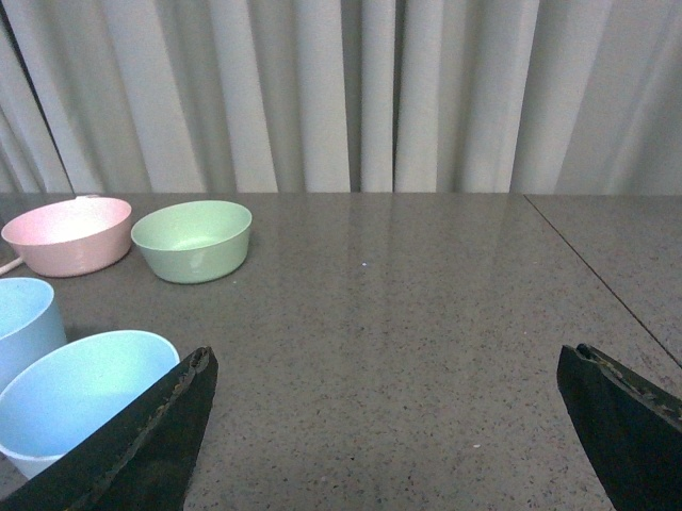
(1) Given the gripper's current pointing direction, how far ahead of the fingertips is the blue cup near 32,329?
Solution: Around 0.111 m.
(2) how much further does the gripper need to advance to be level with the green bowl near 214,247
Solution: Around 0.269 m.
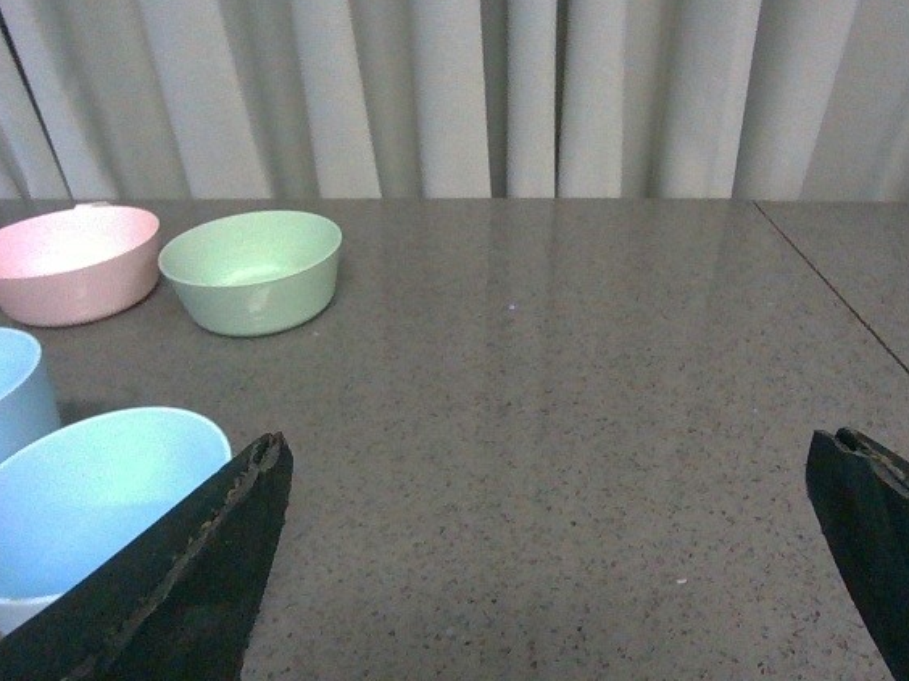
(3) Given the gripper's current pointing direction, how far ahead of the fingertips is the pink bowl near 57,287?
Solution: Around 0.276 m.
(4) how much further does the gripper need to advance to be level with the green bowl near 223,269
Solution: Around 0.344 m.
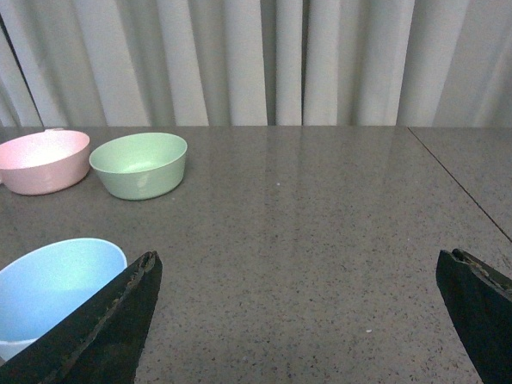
(5) Given the gripper's current pointing direction, how far ahead of the fingertips is the green bowl near 130,177?
Solution: Around 0.258 m.
(6) how much further does the gripper need to advance to be level with the pink bowl near 50,170
Solution: Around 0.284 m.
